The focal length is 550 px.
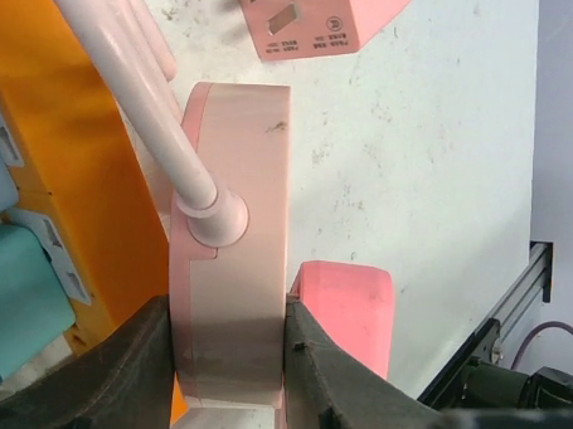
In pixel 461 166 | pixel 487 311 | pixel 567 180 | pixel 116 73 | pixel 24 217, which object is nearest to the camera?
pixel 116 73

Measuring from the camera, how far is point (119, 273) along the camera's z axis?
17.1 cm

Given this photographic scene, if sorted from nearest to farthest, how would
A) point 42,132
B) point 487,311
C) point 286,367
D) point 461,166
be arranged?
point 286,367
point 42,132
point 461,166
point 487,311

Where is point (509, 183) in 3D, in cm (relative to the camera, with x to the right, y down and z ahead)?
(24.6, -3.4, 62.4)

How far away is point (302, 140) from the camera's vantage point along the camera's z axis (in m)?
0.321

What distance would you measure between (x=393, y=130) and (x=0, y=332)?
30.9 centimetres

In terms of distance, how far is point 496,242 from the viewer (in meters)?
0.619

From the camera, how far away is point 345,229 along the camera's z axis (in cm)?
36.8

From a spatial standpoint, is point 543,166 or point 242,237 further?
point 543,166

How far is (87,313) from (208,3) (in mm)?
153

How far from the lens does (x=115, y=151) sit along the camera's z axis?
16.6cm

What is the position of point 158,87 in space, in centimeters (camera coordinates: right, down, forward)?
(-2.4, -2.3, 9.9)

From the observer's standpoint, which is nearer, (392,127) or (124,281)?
(124,281)

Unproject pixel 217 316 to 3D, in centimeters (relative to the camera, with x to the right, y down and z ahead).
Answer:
(-1.7, 2.5, 12.9)

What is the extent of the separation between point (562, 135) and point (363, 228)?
0.463 meters

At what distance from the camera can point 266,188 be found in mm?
130

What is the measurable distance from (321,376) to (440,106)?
1.335ft

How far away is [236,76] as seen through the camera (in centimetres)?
27.4

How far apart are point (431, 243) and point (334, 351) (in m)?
0.393

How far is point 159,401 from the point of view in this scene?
117 mm

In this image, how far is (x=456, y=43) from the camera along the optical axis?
473mm

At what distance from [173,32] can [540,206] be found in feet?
2.182

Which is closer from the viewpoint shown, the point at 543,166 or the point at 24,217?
the point at 24,217
